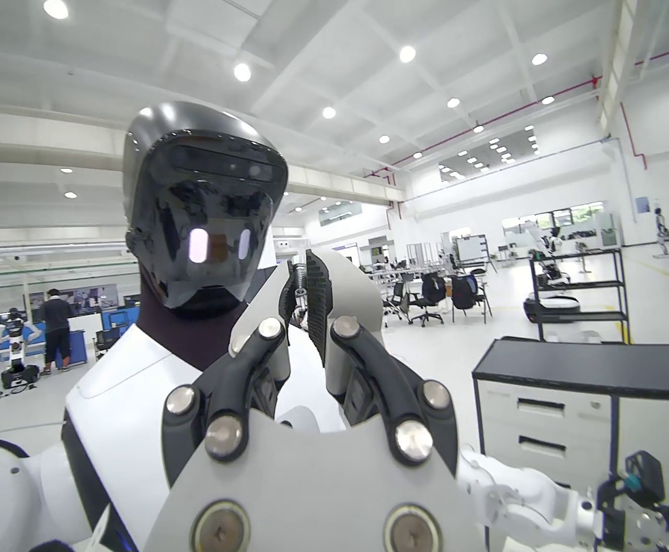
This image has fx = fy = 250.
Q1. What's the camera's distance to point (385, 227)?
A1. 7.30 m

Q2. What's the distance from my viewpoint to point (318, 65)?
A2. 3.73 m

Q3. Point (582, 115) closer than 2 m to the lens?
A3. no

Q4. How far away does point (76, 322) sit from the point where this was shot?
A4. 4.20 m

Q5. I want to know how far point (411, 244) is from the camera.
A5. 6.88 m

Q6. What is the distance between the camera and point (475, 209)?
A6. 6.74 m

